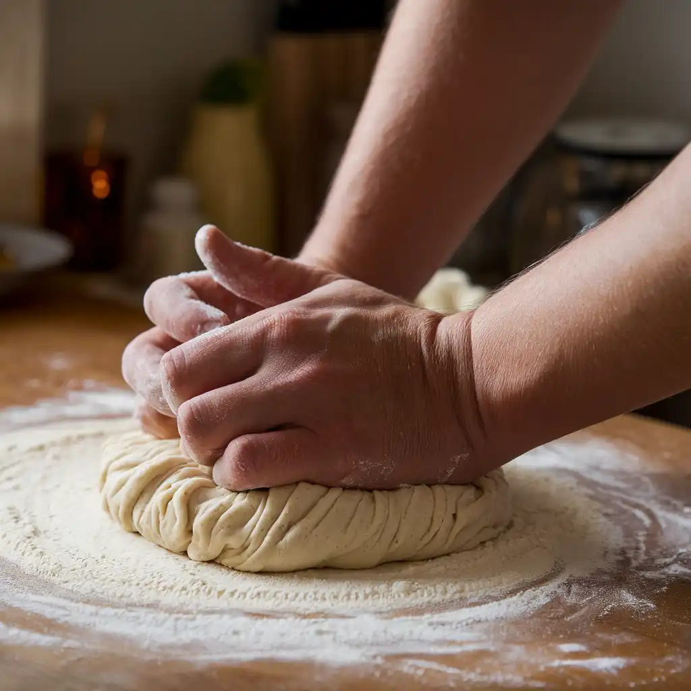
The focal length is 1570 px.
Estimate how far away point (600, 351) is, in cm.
60.9
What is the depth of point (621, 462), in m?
0.771
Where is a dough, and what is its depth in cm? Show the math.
Pixel: (291, 514)
Edge pixels: (103, 497), (501, 530)
Size in the image = √((501 − 103)² + (530 − 497)²) = 399 px
Real size ≈ 16.5 cm
Depth = focal length × real size / size in the image = 1570 × 16.5 / 399 = 64.9 cm
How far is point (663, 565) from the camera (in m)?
0.662
